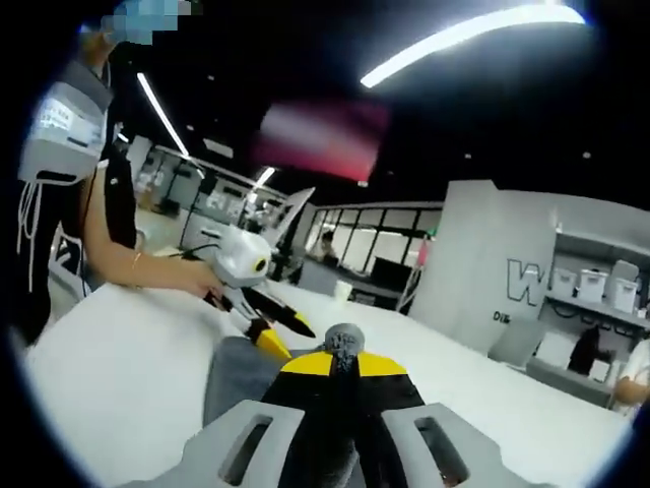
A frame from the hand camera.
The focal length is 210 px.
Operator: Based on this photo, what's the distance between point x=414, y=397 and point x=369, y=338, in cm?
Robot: 54.8cm
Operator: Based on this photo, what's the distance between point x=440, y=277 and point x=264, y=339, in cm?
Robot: 266.4cm
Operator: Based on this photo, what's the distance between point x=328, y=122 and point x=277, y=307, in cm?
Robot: 70.5cm
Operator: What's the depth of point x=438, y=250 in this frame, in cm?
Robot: 263.2cm
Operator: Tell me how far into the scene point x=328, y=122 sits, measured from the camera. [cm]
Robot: 72.0cm
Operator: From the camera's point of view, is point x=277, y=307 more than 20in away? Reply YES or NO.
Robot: NO
